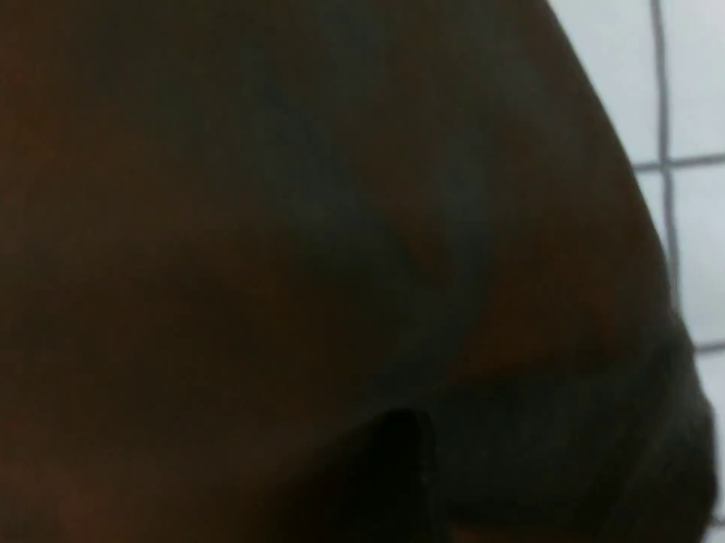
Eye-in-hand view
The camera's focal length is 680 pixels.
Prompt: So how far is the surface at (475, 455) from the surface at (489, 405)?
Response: Roughly 1.0 cm

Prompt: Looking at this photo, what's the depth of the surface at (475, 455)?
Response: Roughly 13.5 cm

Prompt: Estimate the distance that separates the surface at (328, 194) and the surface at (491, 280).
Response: Roughly 3.6 cm

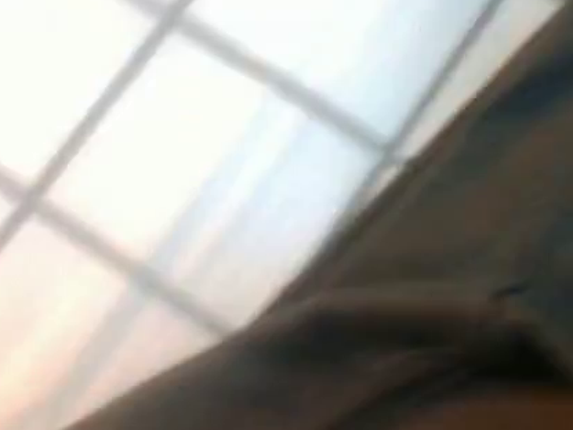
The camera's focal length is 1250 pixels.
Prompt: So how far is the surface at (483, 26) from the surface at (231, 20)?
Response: Roughly 4.3 cm

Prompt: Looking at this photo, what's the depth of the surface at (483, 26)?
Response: Roughly 20.8 cm

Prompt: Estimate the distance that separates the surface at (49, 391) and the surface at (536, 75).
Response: Roughly 9.4 cm

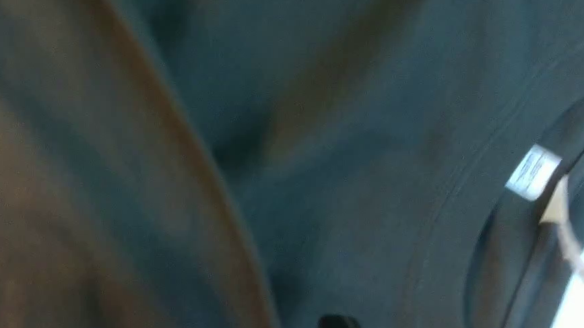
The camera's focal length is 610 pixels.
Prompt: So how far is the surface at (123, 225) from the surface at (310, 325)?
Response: Roughly 8.7 cm

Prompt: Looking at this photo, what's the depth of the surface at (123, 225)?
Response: Roughly 23.0 cm

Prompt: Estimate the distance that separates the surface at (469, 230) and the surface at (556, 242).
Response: Roughly 4.3 cm

